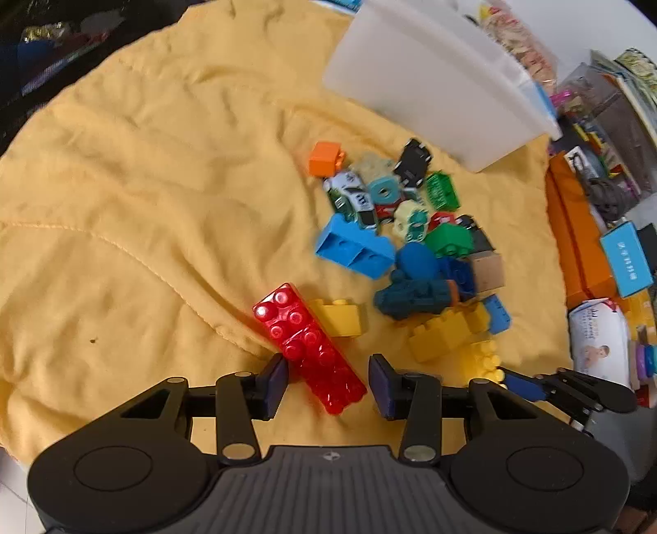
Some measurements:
Operator: Given that the white bin seen at (431, 86) won't move, must the orange brick seen at (326, 158) go left or right to reach it?
Robot: Right.
Operator: The white bin seen at (431, 86) stays put; if you carried the long red brick seen at (309, 345) there, would you move it right or left across the image?
Robot: Right.
Operator: Where the light blue brick seen at (353, 249) currently is, that's where the dark teal toy train seen at (415, 293) should go; what's the move in the camera's left/right, up/down and forward/back directions?
Robot: 43 millimeters left, 29 millimeters up and 6 millimeters back.
